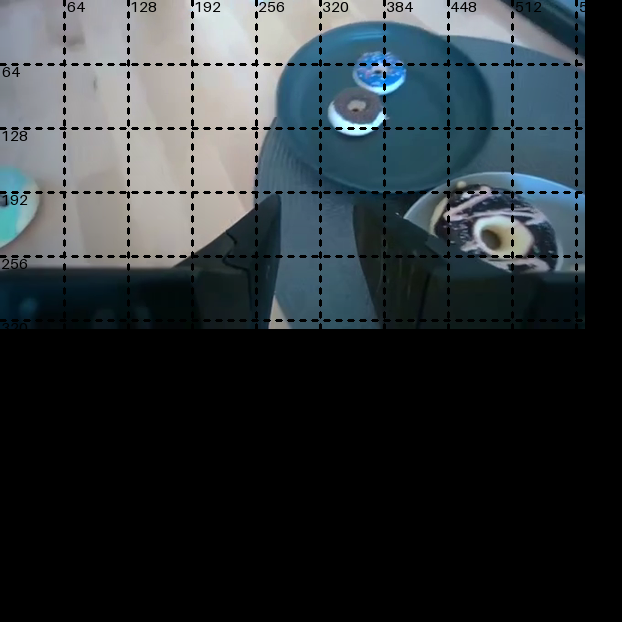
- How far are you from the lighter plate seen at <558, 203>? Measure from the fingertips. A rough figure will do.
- roughly 23 cm
